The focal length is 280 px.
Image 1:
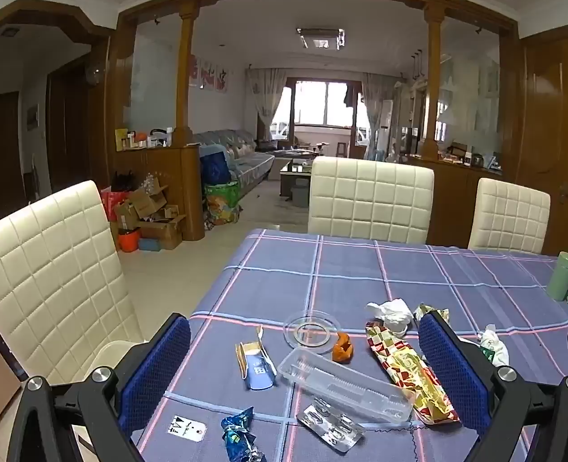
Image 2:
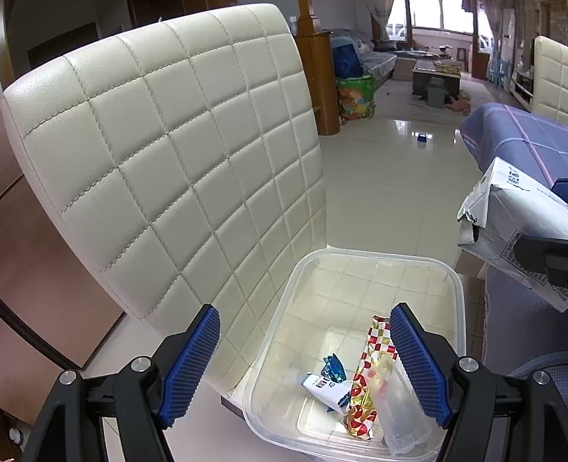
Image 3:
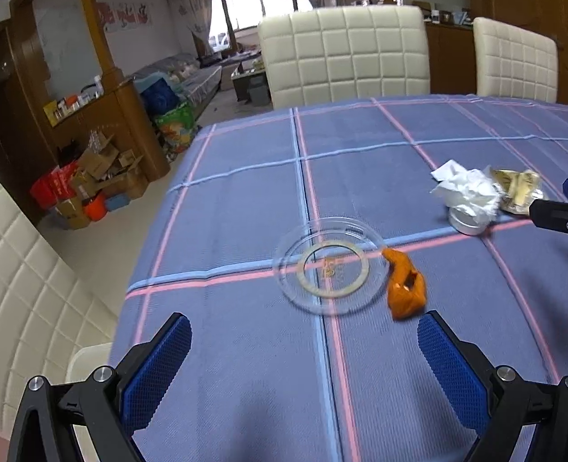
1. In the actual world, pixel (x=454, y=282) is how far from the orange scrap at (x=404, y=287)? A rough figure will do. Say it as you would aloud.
Five centimetres.
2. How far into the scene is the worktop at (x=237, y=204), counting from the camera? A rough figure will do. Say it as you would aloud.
Thirty centimetres.
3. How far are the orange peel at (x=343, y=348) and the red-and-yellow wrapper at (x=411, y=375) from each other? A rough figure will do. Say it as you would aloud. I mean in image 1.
Ten centimetres.
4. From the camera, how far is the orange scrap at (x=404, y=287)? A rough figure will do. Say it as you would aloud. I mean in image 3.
Sixteen centimetres.
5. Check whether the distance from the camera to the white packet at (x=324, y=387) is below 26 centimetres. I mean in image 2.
No.
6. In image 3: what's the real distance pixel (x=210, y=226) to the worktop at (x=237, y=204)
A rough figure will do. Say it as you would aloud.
Four centimetres.
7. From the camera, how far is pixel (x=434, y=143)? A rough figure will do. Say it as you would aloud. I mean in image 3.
Thirty-two centimetres.
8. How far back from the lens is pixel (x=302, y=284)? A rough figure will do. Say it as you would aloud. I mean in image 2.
Thirty-six centimetres.
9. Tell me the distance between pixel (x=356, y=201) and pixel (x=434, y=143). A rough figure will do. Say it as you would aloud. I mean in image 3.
Seventeen centimetres.
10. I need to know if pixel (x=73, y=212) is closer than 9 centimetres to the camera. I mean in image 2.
No.
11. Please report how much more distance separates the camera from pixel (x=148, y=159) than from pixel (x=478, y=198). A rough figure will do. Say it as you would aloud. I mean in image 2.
Twelve centimetres.
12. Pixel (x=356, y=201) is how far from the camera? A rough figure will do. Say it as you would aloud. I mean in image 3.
Twenty-six centimetres.
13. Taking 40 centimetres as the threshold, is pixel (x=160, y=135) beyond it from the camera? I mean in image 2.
No.
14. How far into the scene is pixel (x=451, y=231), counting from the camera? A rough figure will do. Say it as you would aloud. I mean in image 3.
Twenty-one centimetres.
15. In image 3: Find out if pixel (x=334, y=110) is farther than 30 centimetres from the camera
Yes.
